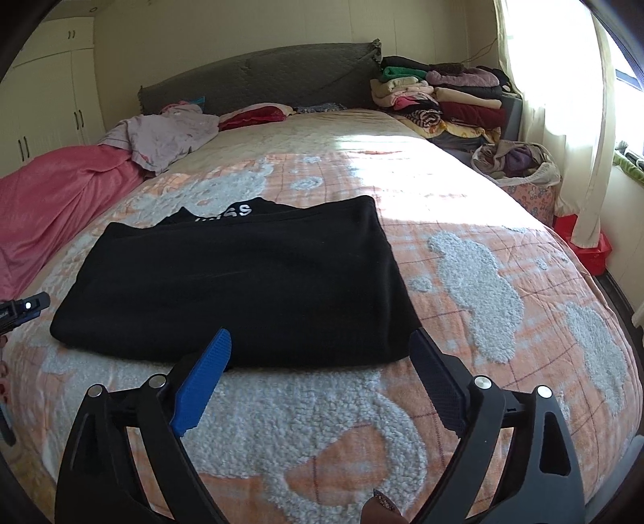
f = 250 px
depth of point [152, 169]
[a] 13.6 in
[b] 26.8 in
b
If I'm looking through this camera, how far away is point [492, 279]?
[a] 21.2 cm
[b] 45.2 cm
a
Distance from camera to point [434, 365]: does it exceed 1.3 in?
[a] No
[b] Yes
b
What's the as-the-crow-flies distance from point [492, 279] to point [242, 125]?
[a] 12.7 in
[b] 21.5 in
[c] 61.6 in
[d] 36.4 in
c
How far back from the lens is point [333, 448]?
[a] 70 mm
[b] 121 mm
b
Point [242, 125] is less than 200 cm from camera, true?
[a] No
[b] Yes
b
